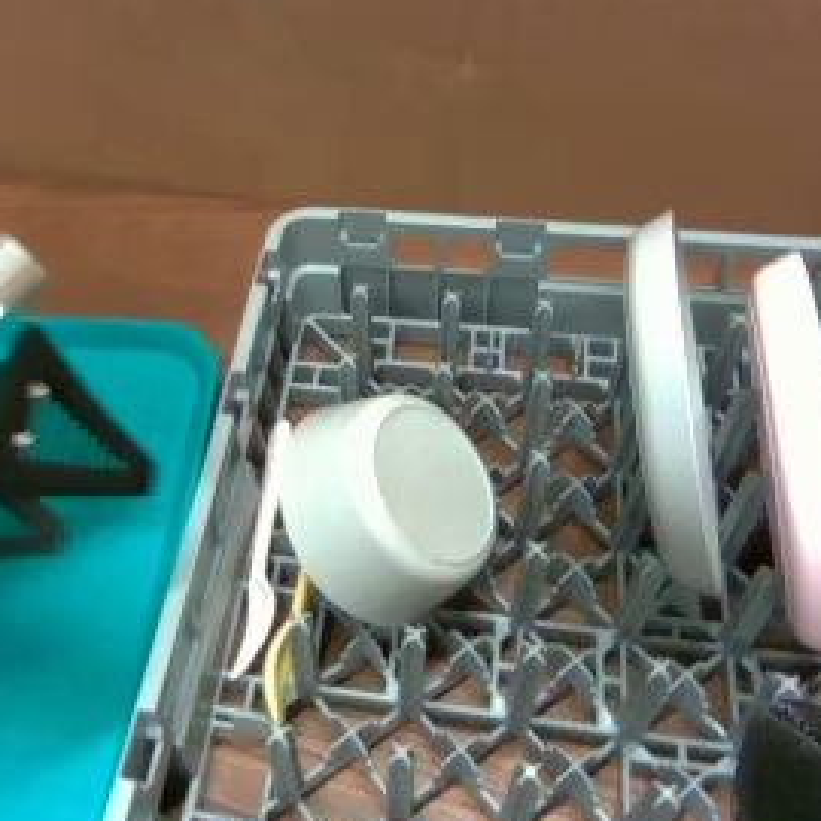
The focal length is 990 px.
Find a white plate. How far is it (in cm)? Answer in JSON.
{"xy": [670, 418], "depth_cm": 39.2}
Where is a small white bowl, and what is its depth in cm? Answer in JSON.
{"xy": [387, 494], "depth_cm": 45.6}
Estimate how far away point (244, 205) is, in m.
0.771
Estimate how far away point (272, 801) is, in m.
0.481
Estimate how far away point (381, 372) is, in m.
0.628
